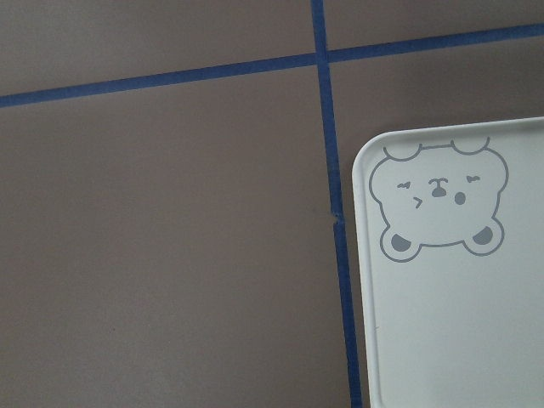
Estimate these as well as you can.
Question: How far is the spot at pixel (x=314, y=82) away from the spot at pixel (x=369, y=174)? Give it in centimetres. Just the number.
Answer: 9.1

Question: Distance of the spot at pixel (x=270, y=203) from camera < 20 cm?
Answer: No.

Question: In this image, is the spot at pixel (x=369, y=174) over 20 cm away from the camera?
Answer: Yes.

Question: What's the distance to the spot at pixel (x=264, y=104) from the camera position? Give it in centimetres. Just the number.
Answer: 33.6

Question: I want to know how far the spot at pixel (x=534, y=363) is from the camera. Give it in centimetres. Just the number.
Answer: 33.7

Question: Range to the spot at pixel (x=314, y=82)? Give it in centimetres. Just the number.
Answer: 33.1

